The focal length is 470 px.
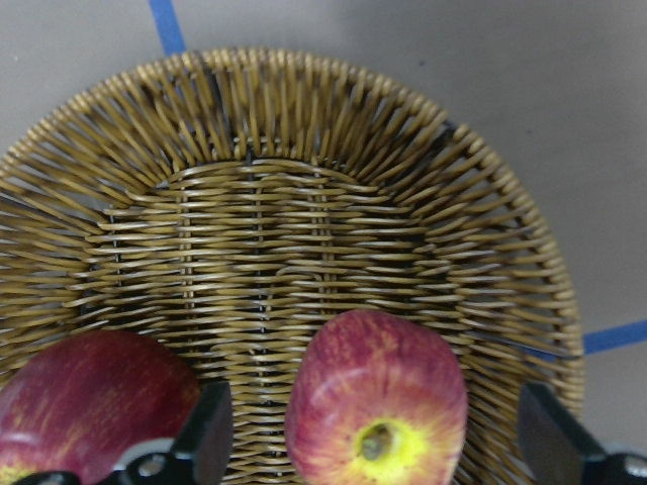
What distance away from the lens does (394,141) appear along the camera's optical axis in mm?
177

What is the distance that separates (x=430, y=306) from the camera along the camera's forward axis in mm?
195

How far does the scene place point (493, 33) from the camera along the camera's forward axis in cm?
19.3

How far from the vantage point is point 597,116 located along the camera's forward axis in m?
0.197

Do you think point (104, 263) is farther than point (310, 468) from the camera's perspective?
Yes

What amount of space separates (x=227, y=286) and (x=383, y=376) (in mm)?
88

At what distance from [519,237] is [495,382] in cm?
6.1

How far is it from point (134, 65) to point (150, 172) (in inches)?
1.85

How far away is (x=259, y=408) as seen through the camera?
201 mm

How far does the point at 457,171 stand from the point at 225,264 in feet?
0.335

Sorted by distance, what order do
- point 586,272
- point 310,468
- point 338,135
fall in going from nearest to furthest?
point 310,468, point 338,135, point 586,272

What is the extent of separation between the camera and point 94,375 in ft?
0.472

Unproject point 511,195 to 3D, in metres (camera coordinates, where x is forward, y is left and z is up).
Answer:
(0.170, -0.066, 0.017)

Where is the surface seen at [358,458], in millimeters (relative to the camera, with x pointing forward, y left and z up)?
(145, -9, -67)

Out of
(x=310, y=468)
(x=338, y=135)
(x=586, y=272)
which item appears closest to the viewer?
(x=310, y=468)

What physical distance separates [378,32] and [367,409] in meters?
0.145

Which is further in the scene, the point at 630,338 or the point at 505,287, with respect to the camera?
the point at 630,338

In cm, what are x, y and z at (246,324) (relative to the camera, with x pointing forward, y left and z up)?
(20.2, 3.5, -3.6)

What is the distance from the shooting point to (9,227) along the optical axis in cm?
18.5

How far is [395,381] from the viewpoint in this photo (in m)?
0.141

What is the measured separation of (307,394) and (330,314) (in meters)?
0.053

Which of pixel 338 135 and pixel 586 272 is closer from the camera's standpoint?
pixel 338 135

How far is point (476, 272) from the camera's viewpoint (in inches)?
7.38
